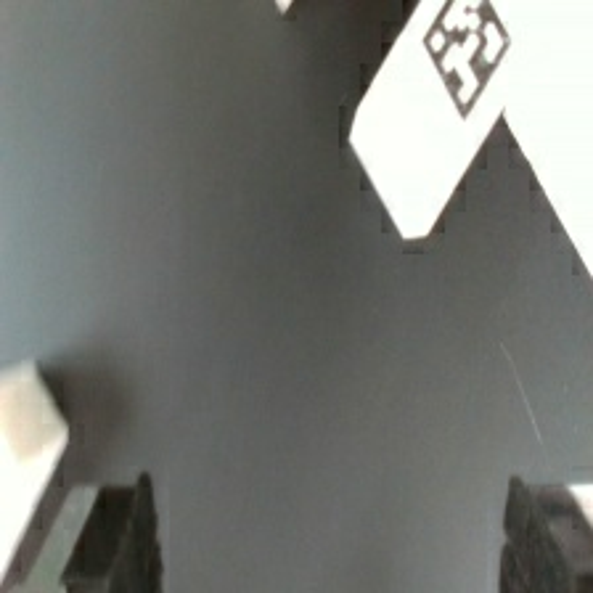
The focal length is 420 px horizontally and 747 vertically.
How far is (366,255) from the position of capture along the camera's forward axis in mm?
161

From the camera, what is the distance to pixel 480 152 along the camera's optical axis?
0.522 feet

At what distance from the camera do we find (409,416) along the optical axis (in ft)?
0.531

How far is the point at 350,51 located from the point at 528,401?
0.101 m

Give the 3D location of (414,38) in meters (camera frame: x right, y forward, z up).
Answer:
(0.035, 0.130, 0.044)

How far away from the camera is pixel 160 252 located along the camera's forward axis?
6.42 inches

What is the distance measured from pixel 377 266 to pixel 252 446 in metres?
0.063

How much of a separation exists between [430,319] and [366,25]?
0.222 ft

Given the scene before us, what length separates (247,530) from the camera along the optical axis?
164mm

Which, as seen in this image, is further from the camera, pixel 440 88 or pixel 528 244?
pixel 528 244

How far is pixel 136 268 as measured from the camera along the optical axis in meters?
0.163

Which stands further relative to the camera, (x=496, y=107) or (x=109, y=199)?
(x=109, y=199)

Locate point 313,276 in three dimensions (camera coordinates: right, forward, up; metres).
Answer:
(0.005, 0.162, 0.003)

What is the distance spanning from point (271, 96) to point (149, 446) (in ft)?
0.296

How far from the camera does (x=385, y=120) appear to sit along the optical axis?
0.131 metres

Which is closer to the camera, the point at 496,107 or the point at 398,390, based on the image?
the point at 496,107

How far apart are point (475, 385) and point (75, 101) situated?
166 millimetres

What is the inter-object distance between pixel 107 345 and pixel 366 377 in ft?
0.333

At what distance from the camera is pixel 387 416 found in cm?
16.2

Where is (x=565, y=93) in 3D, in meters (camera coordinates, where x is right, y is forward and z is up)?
(0.099, 0.157, 0.042)

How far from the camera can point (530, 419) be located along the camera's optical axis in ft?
0.527
